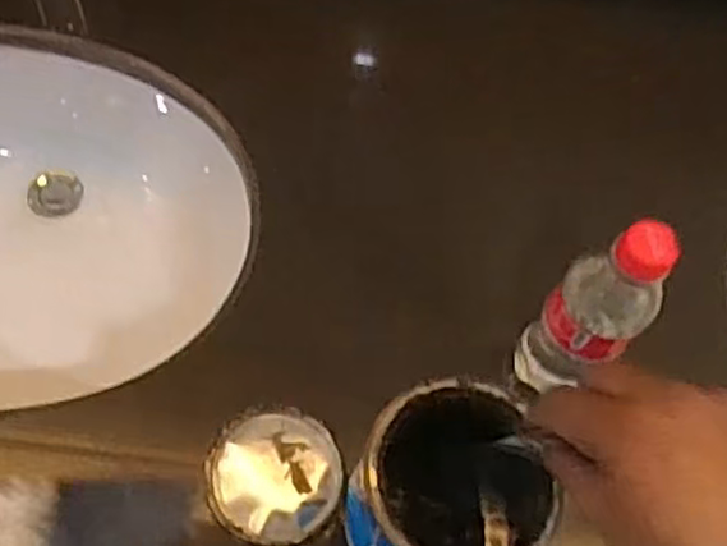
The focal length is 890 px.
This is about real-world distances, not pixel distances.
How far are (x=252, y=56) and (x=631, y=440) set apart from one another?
0.72m

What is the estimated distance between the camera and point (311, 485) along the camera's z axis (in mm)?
596

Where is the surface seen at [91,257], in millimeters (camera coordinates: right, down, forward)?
(-273, -15, 879)

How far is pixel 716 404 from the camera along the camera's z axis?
1.165 ft

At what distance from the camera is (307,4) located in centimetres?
95.9

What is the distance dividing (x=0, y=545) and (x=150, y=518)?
0.06m

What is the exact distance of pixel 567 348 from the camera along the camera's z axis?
21.56 inches

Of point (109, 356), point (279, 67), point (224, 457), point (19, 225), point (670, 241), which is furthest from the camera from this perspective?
point (279, 67)

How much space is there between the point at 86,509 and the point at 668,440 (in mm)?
228

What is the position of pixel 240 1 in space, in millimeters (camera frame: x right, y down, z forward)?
(-132, -291, 943)

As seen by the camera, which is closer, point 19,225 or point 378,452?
point 378,452

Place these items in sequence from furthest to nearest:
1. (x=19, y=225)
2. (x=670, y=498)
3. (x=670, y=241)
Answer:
1. (x=19, y=225)
2. (x=670, y=241)
3. (x=670, y=498)

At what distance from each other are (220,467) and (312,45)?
1.781 ft

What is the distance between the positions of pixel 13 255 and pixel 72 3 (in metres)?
0.25

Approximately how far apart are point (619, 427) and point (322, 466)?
28.9 cm

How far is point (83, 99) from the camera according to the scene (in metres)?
0.90

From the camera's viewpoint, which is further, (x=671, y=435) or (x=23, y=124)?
(x=23, y=124)

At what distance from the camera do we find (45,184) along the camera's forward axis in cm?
88.0

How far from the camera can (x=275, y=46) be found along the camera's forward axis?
0.97 m

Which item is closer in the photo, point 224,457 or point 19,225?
point 224,457

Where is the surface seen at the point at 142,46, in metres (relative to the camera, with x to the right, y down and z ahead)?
(-0.236, -0.241, 0.932)

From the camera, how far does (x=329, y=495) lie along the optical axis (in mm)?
596

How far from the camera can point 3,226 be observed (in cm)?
86.1
